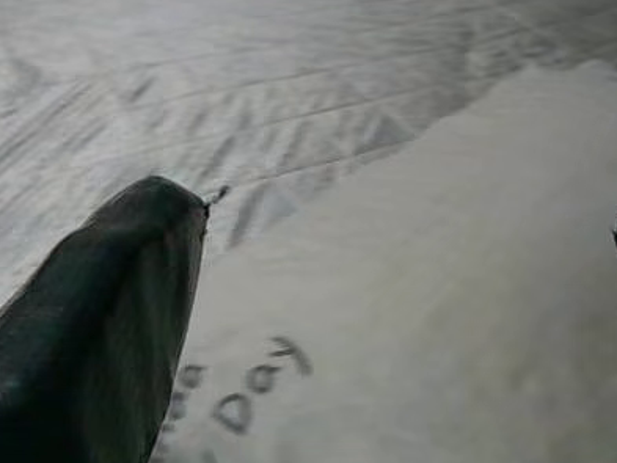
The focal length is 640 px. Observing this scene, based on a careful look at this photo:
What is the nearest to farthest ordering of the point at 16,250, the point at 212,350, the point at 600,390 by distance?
the point at 600,390, the point at 212,350, the point at 16,250

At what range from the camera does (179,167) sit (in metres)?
0.712

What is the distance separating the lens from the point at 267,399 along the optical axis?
352 millimetres

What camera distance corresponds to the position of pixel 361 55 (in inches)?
35.87

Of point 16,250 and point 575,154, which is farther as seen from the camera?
point 16,250

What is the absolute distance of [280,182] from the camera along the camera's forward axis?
2.278ft

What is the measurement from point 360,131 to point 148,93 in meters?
0.276

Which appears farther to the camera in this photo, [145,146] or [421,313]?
[145,146]

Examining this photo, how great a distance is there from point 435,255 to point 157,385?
1.049ft

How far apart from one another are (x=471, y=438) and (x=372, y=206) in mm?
187

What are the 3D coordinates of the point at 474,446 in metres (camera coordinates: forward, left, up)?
(0.308, -0.080, -0.102)

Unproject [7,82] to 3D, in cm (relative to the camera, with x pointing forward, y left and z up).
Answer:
(84.0, 38.2, 19.1)

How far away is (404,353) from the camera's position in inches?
13.55

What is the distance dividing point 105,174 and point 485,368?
0.497 meters

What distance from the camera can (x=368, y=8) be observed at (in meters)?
1.034

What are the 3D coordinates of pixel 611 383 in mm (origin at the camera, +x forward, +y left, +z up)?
(332, -160, -80)

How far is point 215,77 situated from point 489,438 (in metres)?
0.658

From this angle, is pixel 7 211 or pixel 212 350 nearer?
pixel 212 350

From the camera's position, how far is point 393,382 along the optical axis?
33.6 centimetres

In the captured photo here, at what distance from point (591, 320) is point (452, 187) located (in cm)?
13.9

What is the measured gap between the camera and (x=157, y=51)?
907 millimetres

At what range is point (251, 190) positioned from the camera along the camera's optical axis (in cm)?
68.5

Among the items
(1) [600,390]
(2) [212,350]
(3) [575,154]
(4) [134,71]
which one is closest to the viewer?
(1) [600,390]
